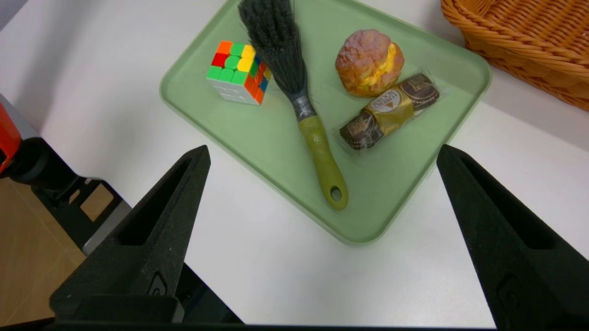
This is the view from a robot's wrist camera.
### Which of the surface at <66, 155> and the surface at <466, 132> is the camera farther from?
surface at <66, 155>

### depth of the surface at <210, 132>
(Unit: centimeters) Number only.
41.1

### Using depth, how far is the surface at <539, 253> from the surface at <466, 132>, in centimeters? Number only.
30.4

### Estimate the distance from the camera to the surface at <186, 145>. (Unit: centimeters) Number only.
41.7

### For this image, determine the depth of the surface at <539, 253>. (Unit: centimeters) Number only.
7.0

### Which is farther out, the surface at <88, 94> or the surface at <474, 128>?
surface at <88, 94>

